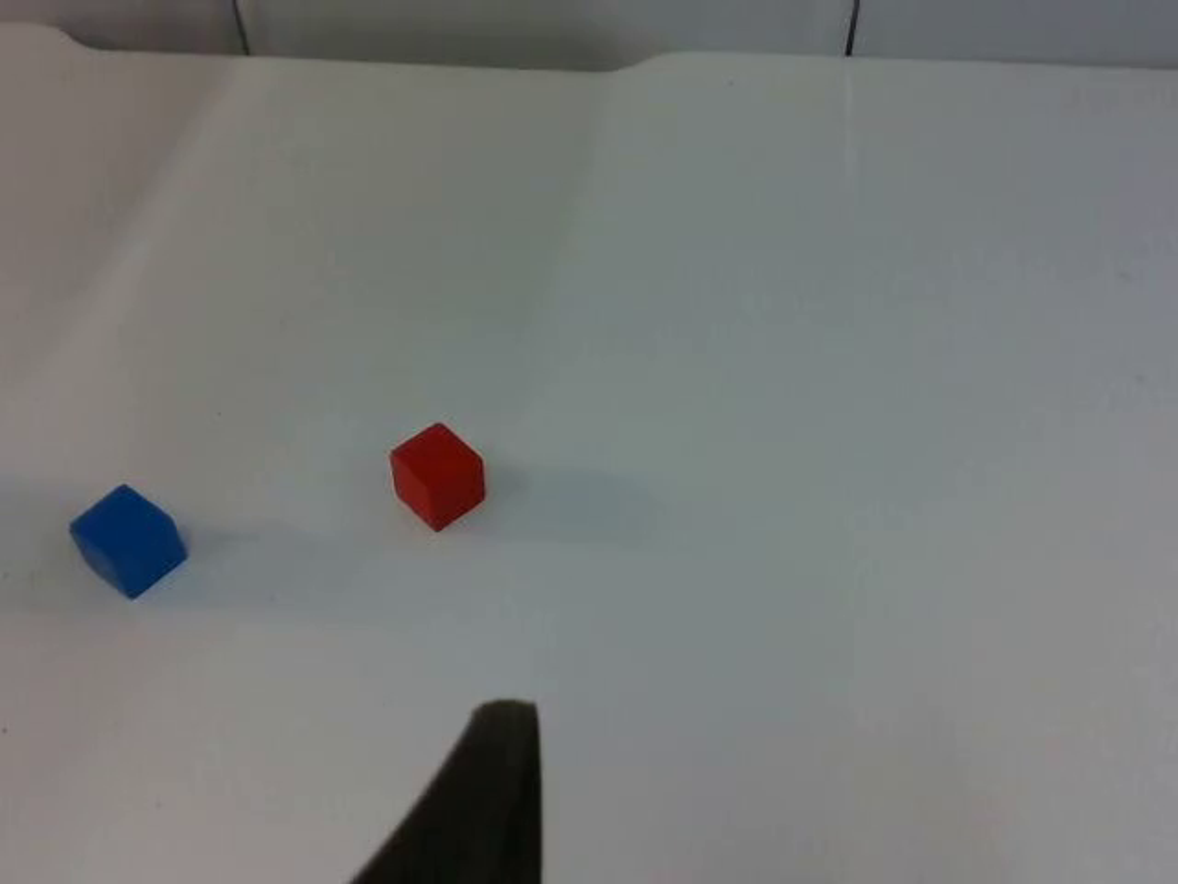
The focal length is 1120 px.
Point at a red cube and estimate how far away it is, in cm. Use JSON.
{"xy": [435, 477], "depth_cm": 47.4}
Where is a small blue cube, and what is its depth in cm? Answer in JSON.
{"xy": [126, 542], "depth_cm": 45.7}
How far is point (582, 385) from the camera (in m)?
0.550
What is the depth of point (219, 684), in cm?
44.5
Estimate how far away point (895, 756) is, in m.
0.421
